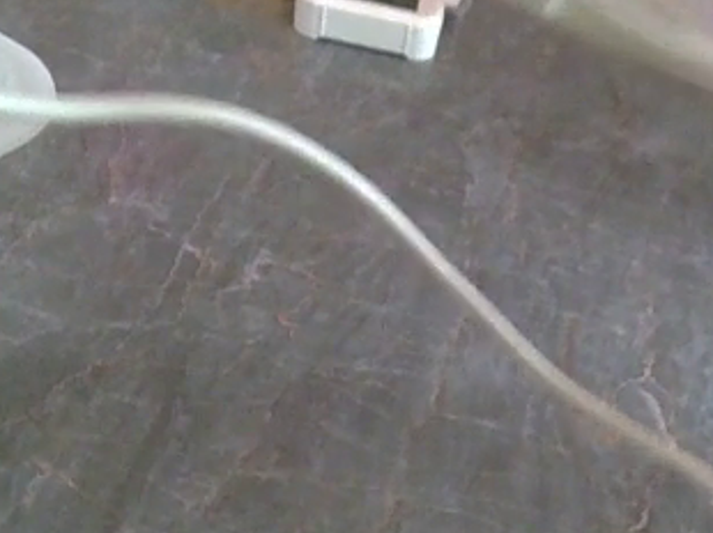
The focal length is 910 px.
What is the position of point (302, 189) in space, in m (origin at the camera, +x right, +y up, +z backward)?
(-0.025, 0.037, -0.446)

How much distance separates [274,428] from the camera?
0.332 metres

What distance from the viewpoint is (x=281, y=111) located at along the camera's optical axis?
19.64 inches

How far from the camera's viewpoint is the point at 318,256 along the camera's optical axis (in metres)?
0.410

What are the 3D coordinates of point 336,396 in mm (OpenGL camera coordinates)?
(-7, -50, -348)

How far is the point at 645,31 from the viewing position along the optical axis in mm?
668

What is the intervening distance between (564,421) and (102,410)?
174 millimetres

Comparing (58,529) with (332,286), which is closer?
(58,529)

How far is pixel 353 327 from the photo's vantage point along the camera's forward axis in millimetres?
377

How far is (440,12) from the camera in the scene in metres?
0.567

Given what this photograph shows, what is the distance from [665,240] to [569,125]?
0.354ft

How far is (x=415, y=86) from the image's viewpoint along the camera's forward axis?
54.2 centimetres

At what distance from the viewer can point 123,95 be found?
0.483 m

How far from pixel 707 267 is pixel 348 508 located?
24.1cm

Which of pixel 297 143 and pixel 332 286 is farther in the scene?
pixel 297 143

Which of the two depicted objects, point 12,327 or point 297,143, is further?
point 297,143

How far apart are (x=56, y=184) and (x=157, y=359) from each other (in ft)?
0.381
